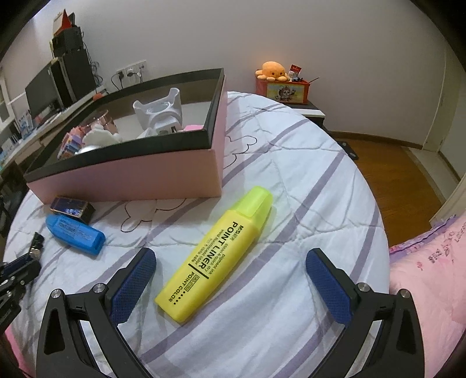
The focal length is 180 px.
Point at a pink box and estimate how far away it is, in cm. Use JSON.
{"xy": [130, 171], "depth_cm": 12.0}
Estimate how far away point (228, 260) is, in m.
0.096
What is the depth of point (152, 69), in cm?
89.7
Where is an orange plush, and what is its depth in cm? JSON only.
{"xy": [272, 71], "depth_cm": 84.0}
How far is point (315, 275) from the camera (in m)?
0.086
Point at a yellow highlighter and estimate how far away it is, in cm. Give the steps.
Location: (218, 256)
Edges: (201, 240), (235, 267)
Size in pixels = √((235 - 201)² + (267 - 240)²) = 43 px
Real size ≈ 2.5 cm
Depth = focal length · real size / size in pixels = 180 · 2.5 / 43 = 10.5 cm
